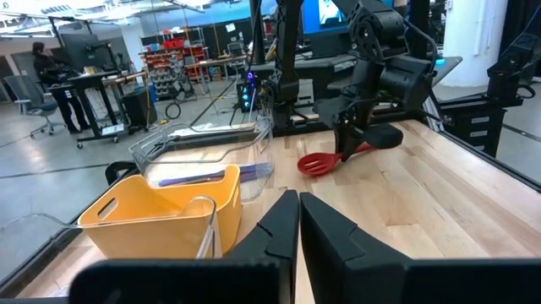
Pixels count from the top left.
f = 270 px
The distance from the fingertips to the red spoon is 0.424 m.
